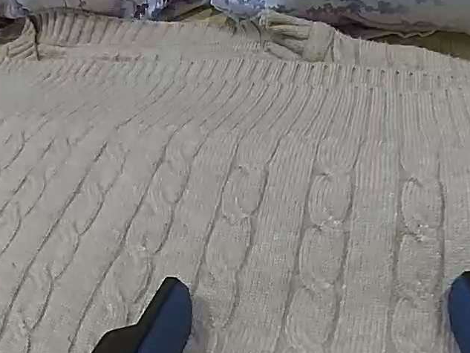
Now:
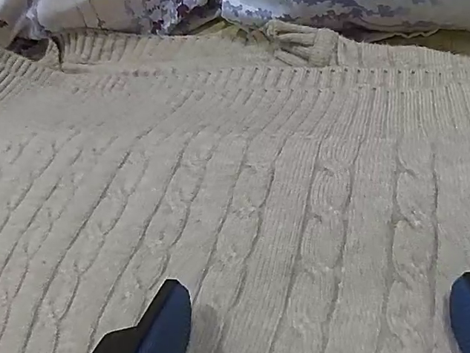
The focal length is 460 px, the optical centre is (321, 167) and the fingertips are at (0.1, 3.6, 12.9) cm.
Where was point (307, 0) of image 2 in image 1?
out of view
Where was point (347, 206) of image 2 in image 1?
[348, 217]
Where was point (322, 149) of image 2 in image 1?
[320, 152]
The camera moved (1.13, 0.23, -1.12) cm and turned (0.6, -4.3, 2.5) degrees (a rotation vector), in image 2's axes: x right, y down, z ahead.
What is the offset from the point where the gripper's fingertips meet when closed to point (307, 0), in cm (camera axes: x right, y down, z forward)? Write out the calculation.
Same point in image 1: out of view, so can't triangulate
Depth ~ 22.3 cm
Right of the camera ~ -0.7 cm
Down from the camera ~ -8.5 cm
From the fingertips = (right, down, depth) - fingertips = (-0.7, -8.5, 22.3) - (0.1, 3.6, 12.9) = (-0.8, -12.1, 9.4) cm
Between the fingers? no
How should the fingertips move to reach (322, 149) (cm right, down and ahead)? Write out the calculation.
Same point in image 1: (320, 152)
Lens distortion: small
Corrected for the turn = (320, 152) rotated by (-0.6, 4.3, -2.5) degrees = (354, 156)
Shift in x = 354 - 322 = 32 px
Pixels from centre = 354 - 321 = 33 px
Depth = (focal length * move right - pixels from centre * move ahead) / shift = (460 * 1.13 - 33 * (-1.12)) / 32 = (519.8 - (-36.96)) / 32 = 556.76 / 32 = 17.4 cm
Right of the camera = (x - centre x) * depth / focal length = (322 - 321) * 17.4 / 460 = 0.0 cm
Down from the camera = (y - centre y) * depth / focal length = (149 - 167) * 17.4 / 460 = -0.7 cm
From the fingertips = (right, down, depth) - fingertips = (0.0, -0.7, 17.4) - (0.1, 3.6, 12.9) = (-0.1, -4.3, 4.5) cm
Between the fingers? no
